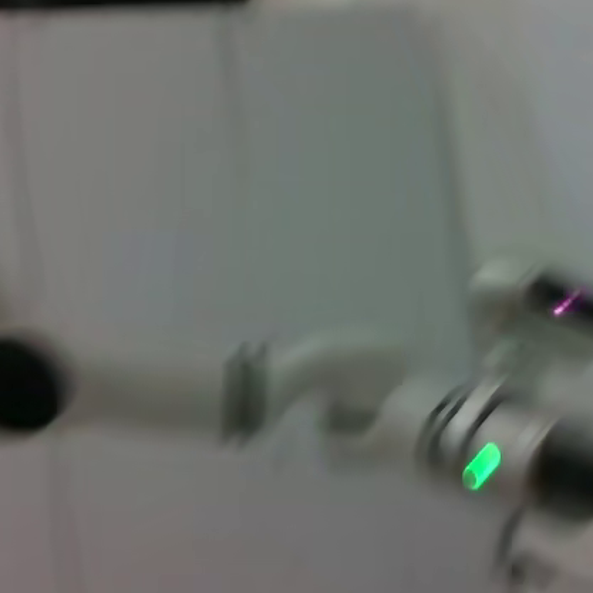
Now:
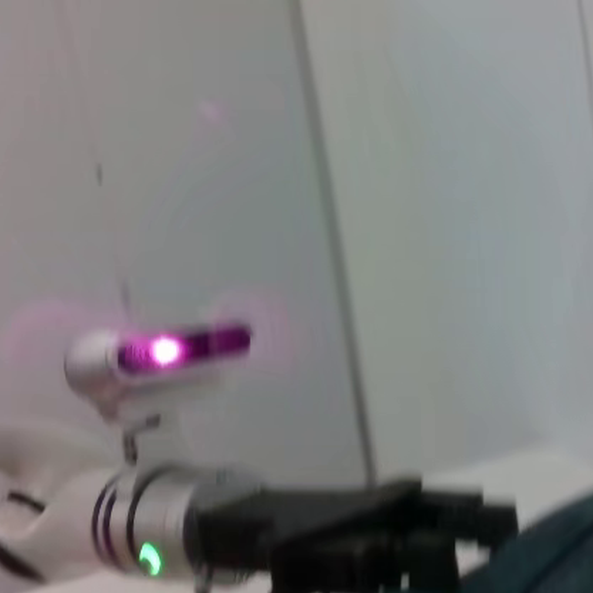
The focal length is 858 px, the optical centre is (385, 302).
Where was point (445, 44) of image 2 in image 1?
out of view
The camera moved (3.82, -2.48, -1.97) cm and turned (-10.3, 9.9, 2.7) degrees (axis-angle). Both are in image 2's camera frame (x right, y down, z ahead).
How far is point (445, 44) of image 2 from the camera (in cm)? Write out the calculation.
Match in image 1: out of view, so can't triangulate
Depth ~ 96.1 cm
